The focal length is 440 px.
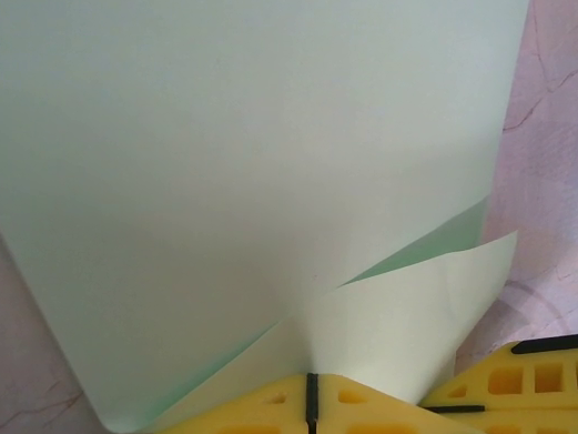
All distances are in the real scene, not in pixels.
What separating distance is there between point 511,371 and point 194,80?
125 mm

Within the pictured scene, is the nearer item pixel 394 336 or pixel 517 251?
pixel 394 336

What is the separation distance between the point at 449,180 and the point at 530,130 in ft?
0.132

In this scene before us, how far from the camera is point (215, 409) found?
73 millimetres

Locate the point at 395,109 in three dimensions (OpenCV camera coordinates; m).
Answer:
(0.021, -0.021, 0.084)

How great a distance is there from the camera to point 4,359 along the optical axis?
5.3 cm

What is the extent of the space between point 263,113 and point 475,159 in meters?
0.067

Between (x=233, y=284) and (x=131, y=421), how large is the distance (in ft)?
0.086

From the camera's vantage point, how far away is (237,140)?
0.064 metres

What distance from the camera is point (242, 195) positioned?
0.067 metres

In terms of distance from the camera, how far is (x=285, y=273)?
78 mm

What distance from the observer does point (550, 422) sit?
0.105 meters

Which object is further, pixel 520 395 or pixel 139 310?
pixel 520 395

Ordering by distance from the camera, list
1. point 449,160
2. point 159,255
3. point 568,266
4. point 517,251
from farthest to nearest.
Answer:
point 568,266
point 517,251
point 449,160
point 159,255

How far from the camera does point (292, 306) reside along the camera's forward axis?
0.270ft

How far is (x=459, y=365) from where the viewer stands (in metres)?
0.146

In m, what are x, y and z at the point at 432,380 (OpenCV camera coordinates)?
(0.045, 0.051, 0.132)
